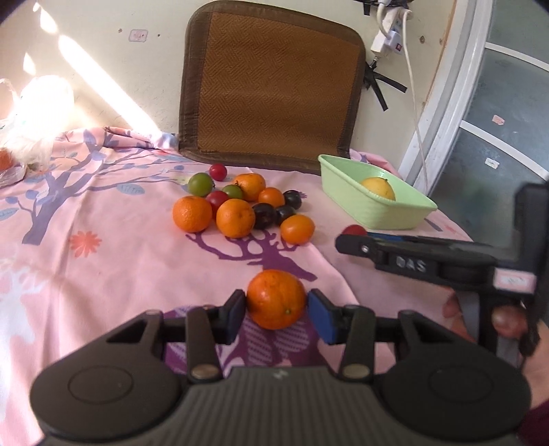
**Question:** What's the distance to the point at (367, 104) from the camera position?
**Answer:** Maybe 21.9 in.

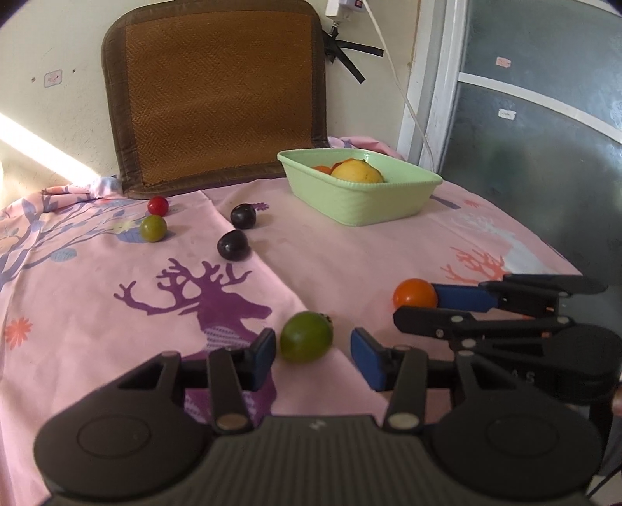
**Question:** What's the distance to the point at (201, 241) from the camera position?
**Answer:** Maybe 10.1 in.

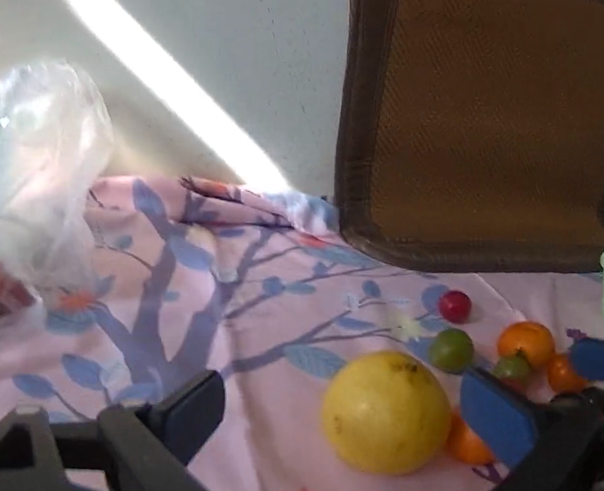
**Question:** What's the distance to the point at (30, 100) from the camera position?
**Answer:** Maybe 12.1 in.

